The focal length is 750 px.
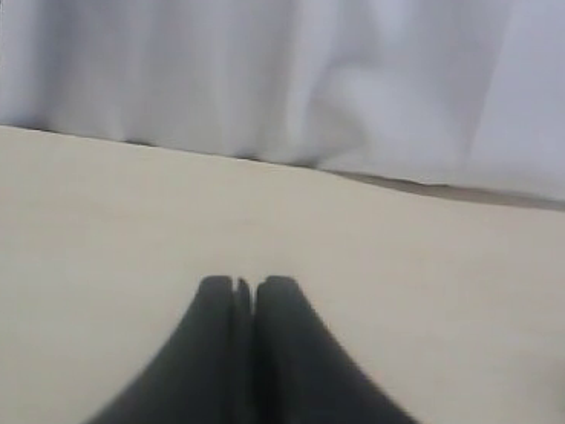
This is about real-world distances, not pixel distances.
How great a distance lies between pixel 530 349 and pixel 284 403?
1.526ft

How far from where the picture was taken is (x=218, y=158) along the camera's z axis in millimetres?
698

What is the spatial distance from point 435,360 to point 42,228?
0.290 m

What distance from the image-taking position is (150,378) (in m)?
0.084

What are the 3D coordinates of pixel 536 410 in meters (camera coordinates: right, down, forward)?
(0.148, 0.116, 0.458)

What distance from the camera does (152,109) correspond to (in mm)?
679

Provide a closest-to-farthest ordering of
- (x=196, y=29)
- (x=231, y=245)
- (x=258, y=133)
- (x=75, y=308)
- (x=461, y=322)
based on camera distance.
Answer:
(x=75, y=308) < (x=461, y=322) < (x=231, y=245) < (x=196, y=29) < (x=258, y=133)

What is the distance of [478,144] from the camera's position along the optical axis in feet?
2.215

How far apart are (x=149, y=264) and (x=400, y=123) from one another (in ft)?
0.878

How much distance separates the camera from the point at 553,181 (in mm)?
695

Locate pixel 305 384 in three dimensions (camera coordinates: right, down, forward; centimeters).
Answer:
(0.2, 1.9, 8.4)

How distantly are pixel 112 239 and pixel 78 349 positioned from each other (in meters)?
0.124

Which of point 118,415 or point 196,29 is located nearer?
point 118,415

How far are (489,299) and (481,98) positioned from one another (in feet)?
0.630

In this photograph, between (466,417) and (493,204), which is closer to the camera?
(466,417)

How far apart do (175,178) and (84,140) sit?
0.106 meters

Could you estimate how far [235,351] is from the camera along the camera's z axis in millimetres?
93

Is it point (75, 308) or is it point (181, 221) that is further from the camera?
point (181, 221)

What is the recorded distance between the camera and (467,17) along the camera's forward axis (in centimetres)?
62.6

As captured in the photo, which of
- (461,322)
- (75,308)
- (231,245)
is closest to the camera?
(75,308)

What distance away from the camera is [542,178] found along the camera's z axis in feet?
2.277

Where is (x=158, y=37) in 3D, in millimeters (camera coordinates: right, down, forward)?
(-108, -152, 644)

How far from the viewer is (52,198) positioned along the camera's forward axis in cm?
59.1
